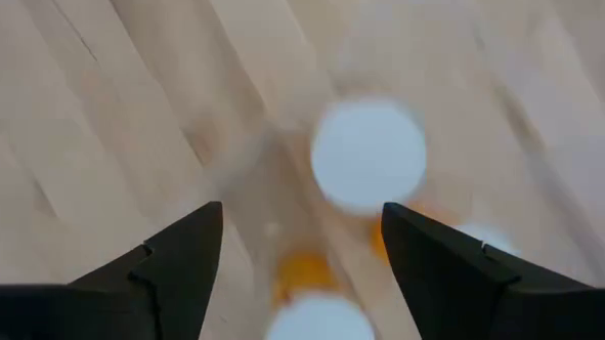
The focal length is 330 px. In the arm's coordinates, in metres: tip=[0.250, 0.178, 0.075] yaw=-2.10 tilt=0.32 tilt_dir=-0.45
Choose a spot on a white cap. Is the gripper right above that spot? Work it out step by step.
White cap: at (370, 155)
Where the gripper would land: (297, 182)
Error right in the picture ≈ 0.026 m
Error up in the picture ≈ 0.019 m
Picture right, in the arm's axes = (cos(yaw), sin(yaw)) = (cos(-2.10), sin(-2.10)) = (-0.505, -0.863)
Picture up, in the arm's axes = (-sin(yaw), cos(yaw)) = (0.863, -0.505)
Move = error right * picture right + error up * picture up = 0.026 * (-0.505, -0.863) + 0.019 * (0.863, -0.505) = (0.003, -0.032) m
Target = tip + move = (0.250, 0.178) + (0.003, -0.032) = (0.253, 0.146) m
Length of the move = sqrt(0.003^2 + (-0.032)^2) = 0.032 m
Lined up (within 0.02 m)? 0.032 >= 0.02, so no
